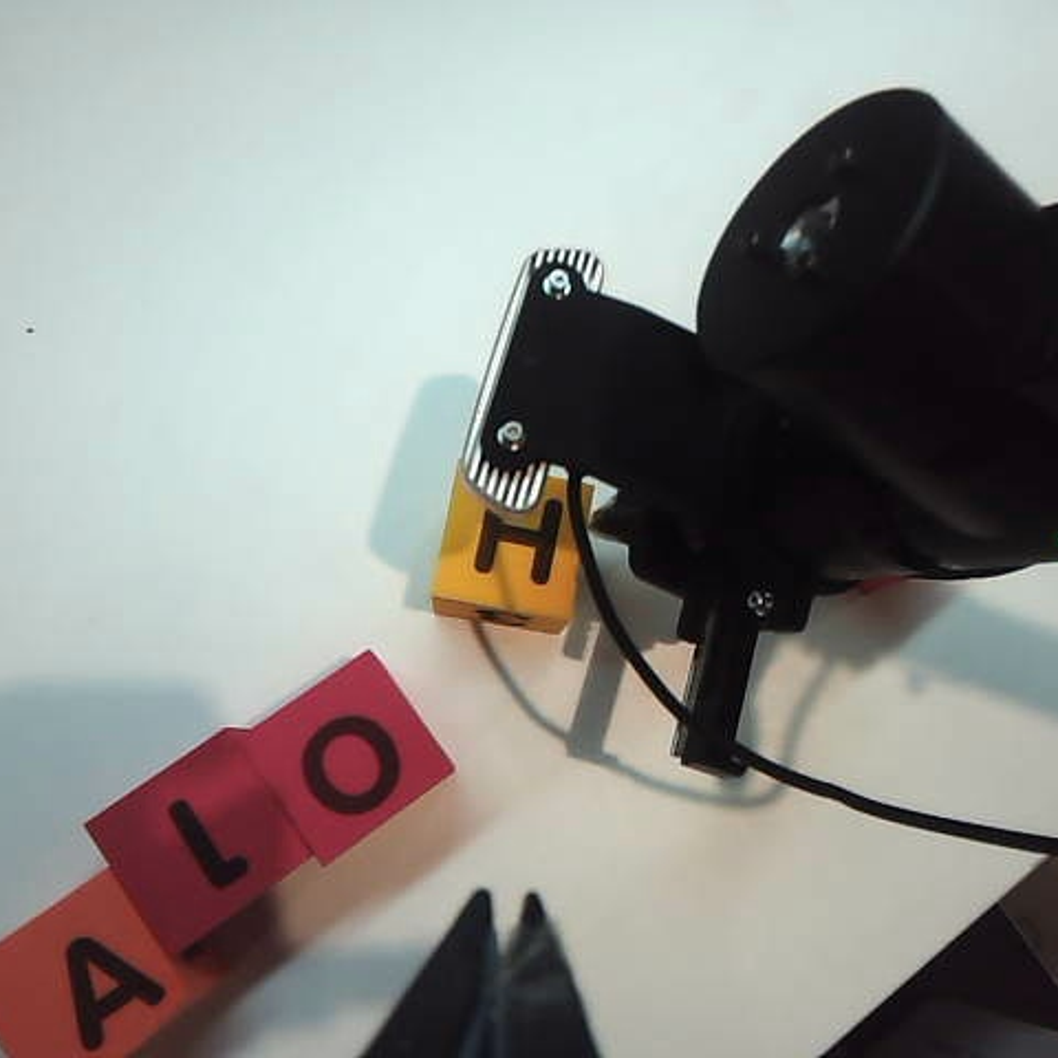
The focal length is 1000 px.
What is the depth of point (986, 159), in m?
0.174
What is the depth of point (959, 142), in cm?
17.1
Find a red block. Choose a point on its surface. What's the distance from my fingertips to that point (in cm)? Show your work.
Where the fingertips would meet: pixel (503, 932), depth ≈ 9.5 cm
Red block: pixel (197, 843), depth ≈ 32.0 cm
Forward = object depth - fingertip depth = 32.0 - 9.5 = 22.5 cm
Right of the fingertips ≈ -11.9 cm
Down from the fingertips ≈ 6.1 cm
Straight-line distance = √(forward² + right² + down²) = √(22.5² + (-11.9)² + 6.1²) = 26.2 cm
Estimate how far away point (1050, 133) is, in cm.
47.6
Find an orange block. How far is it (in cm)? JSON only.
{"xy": [80, 981], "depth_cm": 30.7}
